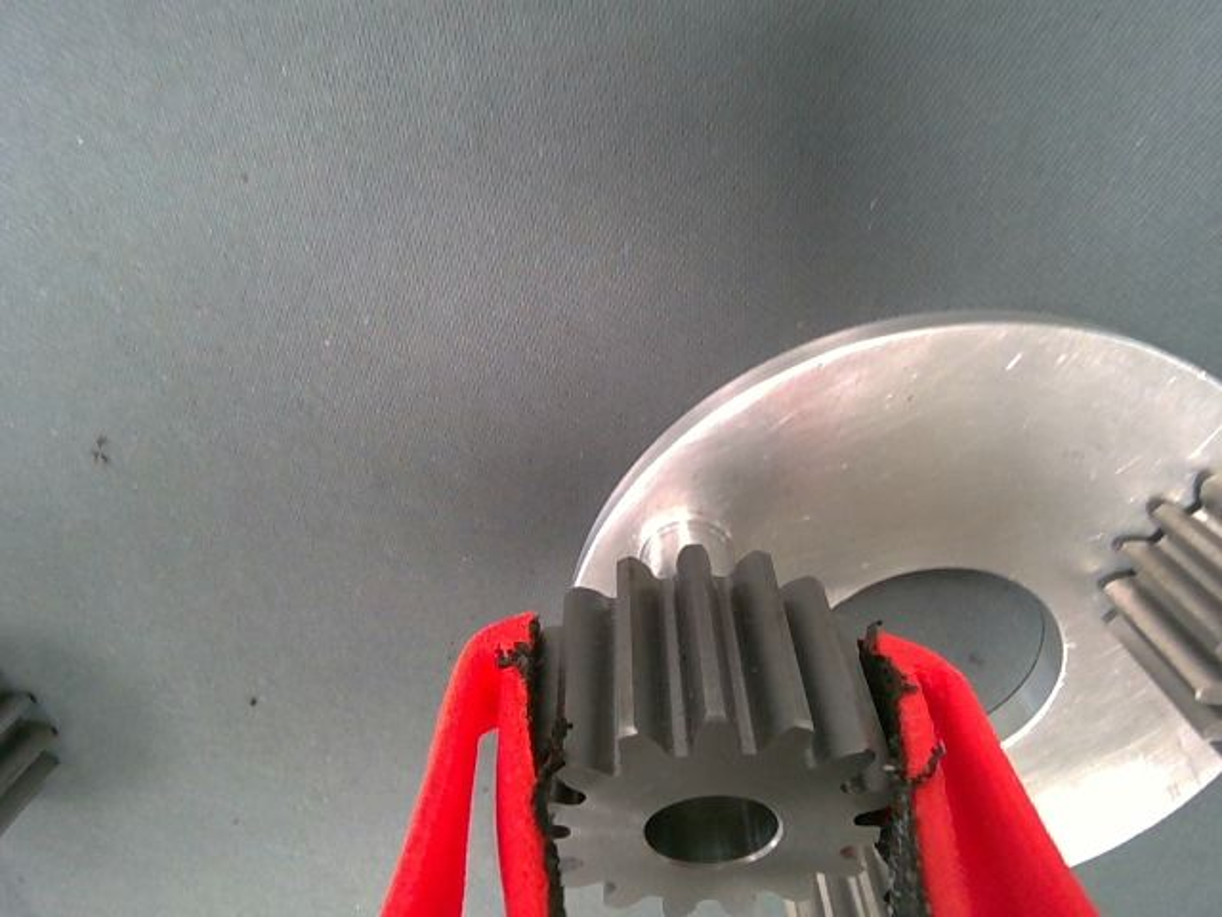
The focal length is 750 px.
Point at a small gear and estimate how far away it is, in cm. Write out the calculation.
Location: (718, 778)
Edges: (566, 737), (877, 722)
Apparent span = √((877 - 566)² + (737 - 722)²) = 311 px
Physical span ≈ 3.2 cm
Depth = focal length · physical span / apparent span = 750 · 3.2 / 311 = 7.7 cm
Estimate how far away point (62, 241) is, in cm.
11.3
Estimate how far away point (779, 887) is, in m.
0.090
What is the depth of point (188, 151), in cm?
10.7
